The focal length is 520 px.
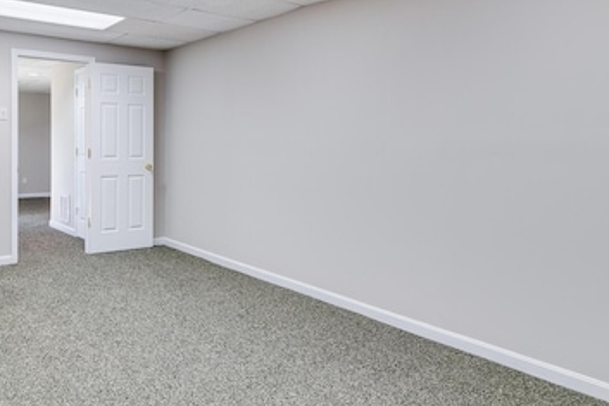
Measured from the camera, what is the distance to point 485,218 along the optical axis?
3.25 metres

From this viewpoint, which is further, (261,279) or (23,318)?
(261,279)

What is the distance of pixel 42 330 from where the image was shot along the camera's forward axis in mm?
3412

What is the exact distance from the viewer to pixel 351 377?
297cm

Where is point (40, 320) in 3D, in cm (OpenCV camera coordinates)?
(-187, 82, 360)

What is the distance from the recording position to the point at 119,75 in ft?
18.3

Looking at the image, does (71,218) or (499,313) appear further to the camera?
(71,218)

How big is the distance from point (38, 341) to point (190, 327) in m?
0.96

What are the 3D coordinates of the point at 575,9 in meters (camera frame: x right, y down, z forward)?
(1.41, -1.02, 2.79)

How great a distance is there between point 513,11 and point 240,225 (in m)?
3.06

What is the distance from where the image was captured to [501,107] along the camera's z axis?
123 inches

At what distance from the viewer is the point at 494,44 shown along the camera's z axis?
3.12 metres

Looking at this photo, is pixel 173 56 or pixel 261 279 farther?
pixel 173 56

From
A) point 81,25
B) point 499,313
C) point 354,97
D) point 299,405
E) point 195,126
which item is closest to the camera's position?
point 299,405

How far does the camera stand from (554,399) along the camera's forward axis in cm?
286

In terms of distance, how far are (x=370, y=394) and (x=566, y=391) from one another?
103 cm

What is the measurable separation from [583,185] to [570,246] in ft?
1.07

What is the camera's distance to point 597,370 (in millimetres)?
2900

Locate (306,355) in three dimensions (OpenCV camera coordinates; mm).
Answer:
(-8, 889, 3238)

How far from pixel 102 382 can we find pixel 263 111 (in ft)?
9.07

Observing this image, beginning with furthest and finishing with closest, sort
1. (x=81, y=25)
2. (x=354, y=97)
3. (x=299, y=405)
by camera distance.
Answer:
(x=81, y=25) → (x=354, y=97) → (x=299, y=405)

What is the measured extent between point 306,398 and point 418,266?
4.27ft

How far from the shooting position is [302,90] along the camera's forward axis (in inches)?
172
